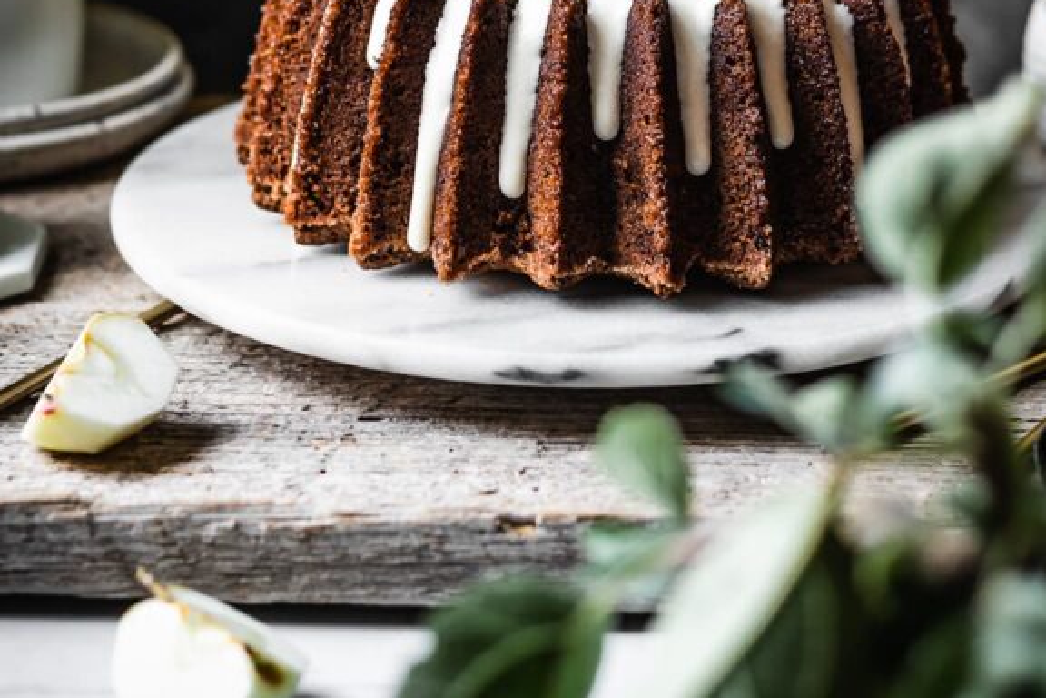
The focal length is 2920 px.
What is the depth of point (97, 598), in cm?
86.3
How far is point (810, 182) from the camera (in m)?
0.950
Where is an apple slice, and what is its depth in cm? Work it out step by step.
Pixel: (197, 666)
Opposite edges: (113, 644), (293, 693)
Apparent size = sqrt((293 - 113)^2 + (693 - 644)^2) = 187 px
Real size: about 5.0 cm
Distance from the camera = focal length * real size / apparent size = 2920 * 5.0 / 187 = 78.1 cm
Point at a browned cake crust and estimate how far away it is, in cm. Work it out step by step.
Pixel: (576, 171)
Opposite edges: (242, 109), (961, 77)
Apparent size = sqrt((961 - 242)^2 + (109 - 77)^2) = 720 px
Real size: about 23.3 cm
Distance from the camera = focal length * real size / apparent size = 2920 * 23.3 / 720 = 94.5 cm
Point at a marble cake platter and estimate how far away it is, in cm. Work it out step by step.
Pixel: (483, 317)
Opposite edges: (118, 249), (997, 302)
Apparent size = sqrt((997 - 118)^2 + (302 - 249)^2) = 881 px
Real size: about 27.8 cm
Distance from the camera = focal length * real size / apparent size = 2920 * 27.8 / 881 = 92.1 cm
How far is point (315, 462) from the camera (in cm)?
87.6
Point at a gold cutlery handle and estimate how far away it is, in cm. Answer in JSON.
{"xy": [31, 382], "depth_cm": 91.3}
